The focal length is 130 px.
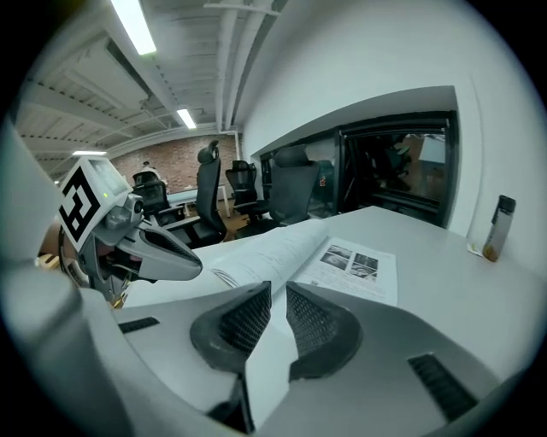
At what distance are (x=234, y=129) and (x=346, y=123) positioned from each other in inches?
148.30

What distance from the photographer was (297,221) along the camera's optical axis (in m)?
0.73

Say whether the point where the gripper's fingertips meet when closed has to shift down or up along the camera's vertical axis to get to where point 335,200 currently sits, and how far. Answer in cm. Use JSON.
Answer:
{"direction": "up", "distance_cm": 25.1}

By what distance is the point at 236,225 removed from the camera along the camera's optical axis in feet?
8.21

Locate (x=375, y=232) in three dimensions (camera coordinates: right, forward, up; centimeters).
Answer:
(31.3, 34.8, -4.1)

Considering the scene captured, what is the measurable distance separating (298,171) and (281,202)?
0.34m

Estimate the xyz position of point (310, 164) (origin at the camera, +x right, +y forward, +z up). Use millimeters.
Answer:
(270, 951, 438)

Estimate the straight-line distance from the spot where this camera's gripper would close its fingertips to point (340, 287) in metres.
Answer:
0.14

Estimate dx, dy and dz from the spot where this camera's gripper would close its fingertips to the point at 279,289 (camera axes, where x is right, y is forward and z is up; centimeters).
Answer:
(1.3, 8.5, -5.9)

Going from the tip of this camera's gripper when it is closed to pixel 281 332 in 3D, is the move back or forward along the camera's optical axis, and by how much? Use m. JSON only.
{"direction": "forward", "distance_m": 0.022}

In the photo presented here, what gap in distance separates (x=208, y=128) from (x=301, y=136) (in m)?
3.52

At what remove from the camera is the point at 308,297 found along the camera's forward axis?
0.08m

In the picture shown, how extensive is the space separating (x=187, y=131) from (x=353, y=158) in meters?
4.49

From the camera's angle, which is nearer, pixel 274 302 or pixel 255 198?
pixel 274 302

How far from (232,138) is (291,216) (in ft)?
12.71

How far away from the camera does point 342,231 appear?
374 millimetres

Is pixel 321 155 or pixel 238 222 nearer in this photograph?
pixel 321 155

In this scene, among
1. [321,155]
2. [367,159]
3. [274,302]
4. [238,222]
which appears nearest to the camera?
[274,302]

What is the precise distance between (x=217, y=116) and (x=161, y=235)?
3500 millimetres

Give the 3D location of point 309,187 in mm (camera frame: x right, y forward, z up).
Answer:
(259, 964, 251)

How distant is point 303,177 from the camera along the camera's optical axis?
99.6cm

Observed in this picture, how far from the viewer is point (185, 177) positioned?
3.44m

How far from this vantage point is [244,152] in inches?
140.55

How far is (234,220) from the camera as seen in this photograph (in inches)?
108.65

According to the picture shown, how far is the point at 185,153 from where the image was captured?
127.44 inches

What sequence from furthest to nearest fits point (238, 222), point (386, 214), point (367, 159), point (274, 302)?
1. point (238, 222)
2. point (367, 159)
3. point (386, 214)
4. point (274, 302)

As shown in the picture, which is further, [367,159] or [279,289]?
[367,159]
